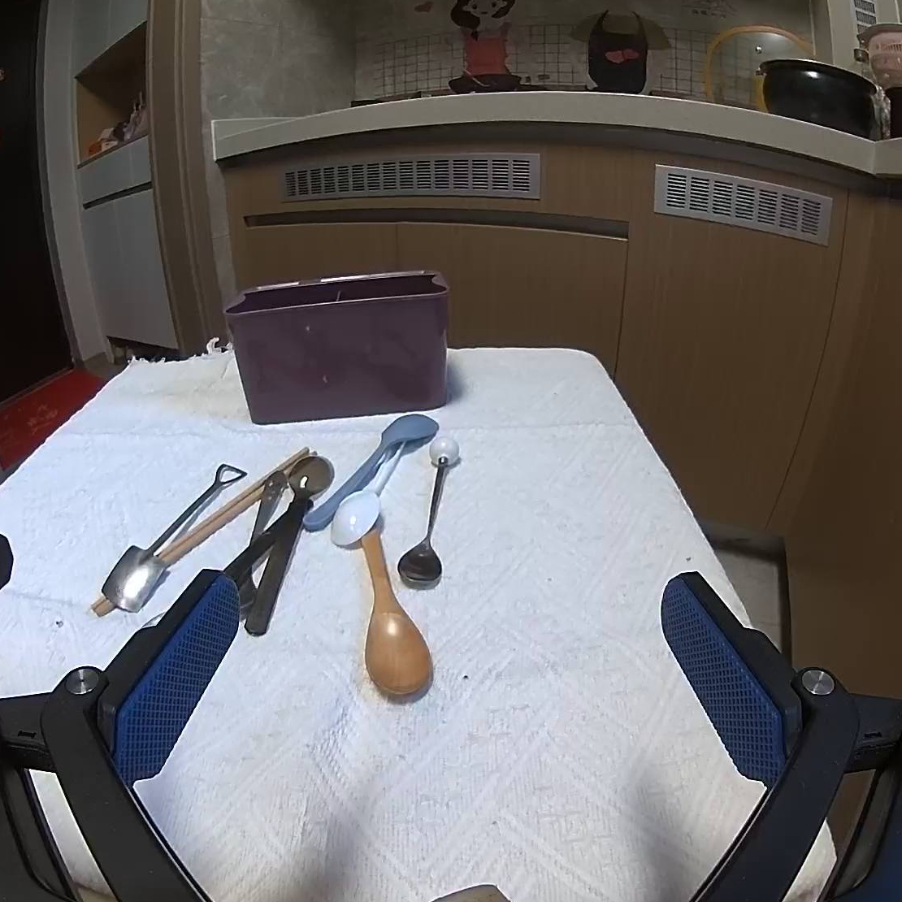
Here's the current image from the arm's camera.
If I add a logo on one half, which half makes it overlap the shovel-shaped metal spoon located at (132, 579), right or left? left
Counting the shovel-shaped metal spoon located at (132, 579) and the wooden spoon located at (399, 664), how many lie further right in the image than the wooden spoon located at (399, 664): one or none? none
